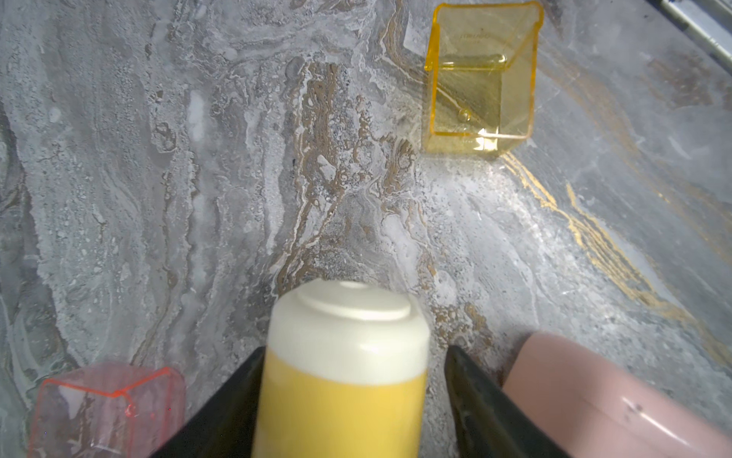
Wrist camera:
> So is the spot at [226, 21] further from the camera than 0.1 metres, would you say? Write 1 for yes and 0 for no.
1
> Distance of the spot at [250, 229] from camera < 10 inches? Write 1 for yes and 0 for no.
1
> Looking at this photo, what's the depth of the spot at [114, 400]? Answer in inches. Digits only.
5.9
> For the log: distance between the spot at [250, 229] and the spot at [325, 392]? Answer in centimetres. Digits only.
11.0
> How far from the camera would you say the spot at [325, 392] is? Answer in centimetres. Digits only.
6.1
